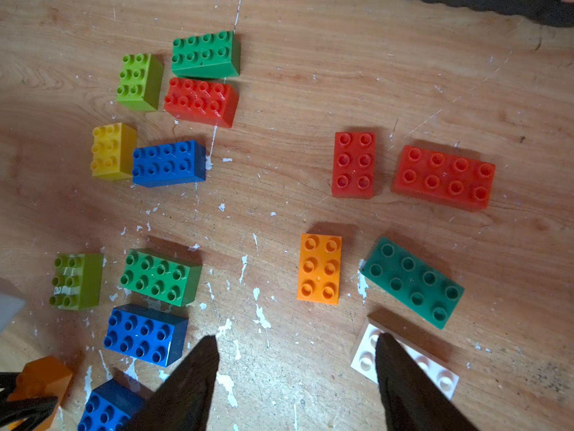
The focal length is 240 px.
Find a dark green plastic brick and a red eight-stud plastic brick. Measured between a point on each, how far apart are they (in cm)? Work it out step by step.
Dark green plastic brick: at (411, 282), depth ≈ 17.1 cm
Red eight-stud plastic brick: at (443, 177), depth ≈ 17.9 cm
Gap across the image ≈ 7.5 cm
Depth gap = 17.9 - 17.1 = 0.8 cm
Total distance = √(gap across the image² + depth gap²) = √(7.5² + 0.8²) = 7.5 cm
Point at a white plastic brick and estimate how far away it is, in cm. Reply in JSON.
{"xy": [366, 356], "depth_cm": 16.8}
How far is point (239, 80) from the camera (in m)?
0.246
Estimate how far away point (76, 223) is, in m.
0.261
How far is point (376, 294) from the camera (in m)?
0.194
